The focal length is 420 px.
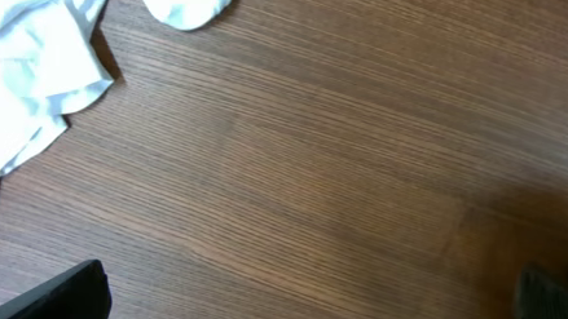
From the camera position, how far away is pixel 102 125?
0.276 metres

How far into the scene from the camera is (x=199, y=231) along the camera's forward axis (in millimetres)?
284

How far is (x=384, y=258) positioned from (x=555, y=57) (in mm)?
175

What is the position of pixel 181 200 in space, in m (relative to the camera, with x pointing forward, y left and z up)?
(0.282, 0.066, -0.027)

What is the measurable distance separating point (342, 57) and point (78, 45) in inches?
6.21

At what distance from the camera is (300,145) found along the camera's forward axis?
10.75 inches

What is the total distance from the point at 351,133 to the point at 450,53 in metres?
0.083

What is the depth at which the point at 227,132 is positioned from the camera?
0.274 m

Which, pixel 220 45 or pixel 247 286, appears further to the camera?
pixel 247 286

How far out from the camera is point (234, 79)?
0.268 m

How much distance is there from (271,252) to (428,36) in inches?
6.89

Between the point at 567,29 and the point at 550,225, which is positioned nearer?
the point at 567,29

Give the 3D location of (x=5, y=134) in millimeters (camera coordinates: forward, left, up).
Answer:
(269, 170, 16)

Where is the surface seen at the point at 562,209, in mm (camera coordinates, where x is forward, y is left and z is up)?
(273, -190, -35)

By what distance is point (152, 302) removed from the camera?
29.3 cm

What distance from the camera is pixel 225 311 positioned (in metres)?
0.292

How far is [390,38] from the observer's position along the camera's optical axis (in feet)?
0.854

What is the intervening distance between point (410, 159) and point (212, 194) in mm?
132

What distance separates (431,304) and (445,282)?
0.018m

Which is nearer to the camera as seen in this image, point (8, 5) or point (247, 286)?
point (8, 5)

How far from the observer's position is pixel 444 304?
0.940 ft
